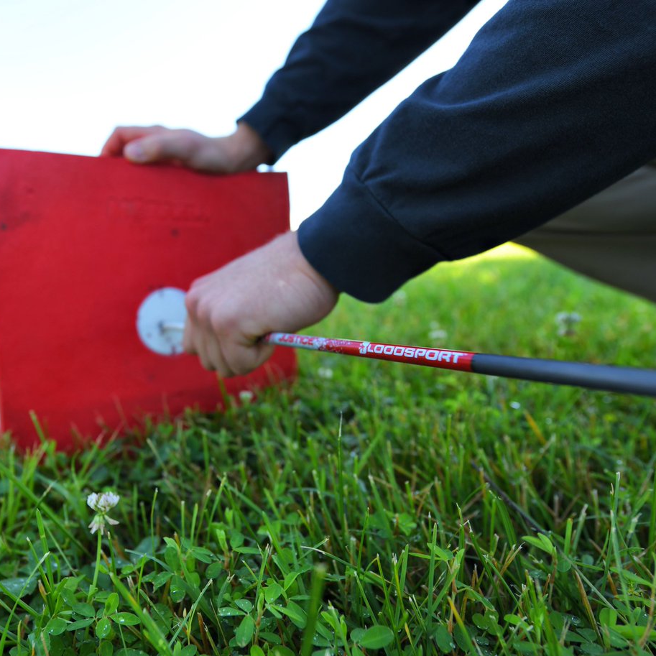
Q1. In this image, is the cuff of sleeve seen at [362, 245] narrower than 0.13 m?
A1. Yes

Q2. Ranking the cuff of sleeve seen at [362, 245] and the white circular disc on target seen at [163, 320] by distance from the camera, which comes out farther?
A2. The white circular disc on target

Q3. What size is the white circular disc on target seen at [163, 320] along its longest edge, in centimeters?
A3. 7.5 cm

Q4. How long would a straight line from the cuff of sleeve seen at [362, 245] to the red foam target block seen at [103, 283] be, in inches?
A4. 12.9 in

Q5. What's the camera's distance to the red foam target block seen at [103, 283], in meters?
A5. 0.653 m

